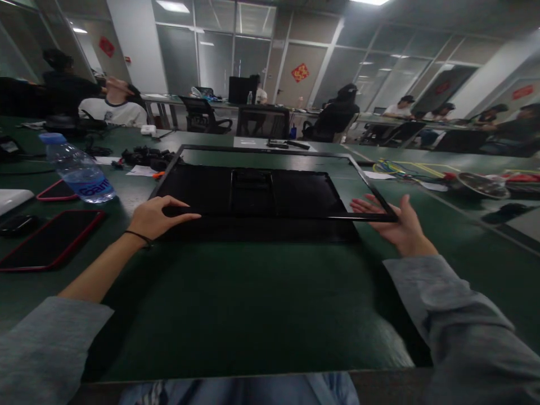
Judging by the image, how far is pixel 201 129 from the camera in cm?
237.7

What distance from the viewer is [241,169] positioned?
517mm

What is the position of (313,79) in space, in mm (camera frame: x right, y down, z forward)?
(1215, -4676, 5184)

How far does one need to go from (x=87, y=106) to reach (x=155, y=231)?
6.639ft

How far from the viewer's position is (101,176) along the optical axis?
0.36 metres

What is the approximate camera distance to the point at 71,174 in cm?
33.6

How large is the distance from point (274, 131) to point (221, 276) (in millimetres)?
4999

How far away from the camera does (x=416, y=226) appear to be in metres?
0.36

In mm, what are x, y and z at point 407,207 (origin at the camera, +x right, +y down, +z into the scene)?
(262, 13, 377)

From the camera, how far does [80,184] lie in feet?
1.15

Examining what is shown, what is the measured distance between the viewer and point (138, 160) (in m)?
0.59

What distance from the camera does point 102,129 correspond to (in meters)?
0.87

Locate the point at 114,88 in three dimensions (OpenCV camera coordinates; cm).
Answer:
(-124.7, -121.5, 123.1)

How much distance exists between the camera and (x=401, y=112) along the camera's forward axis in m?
4.54
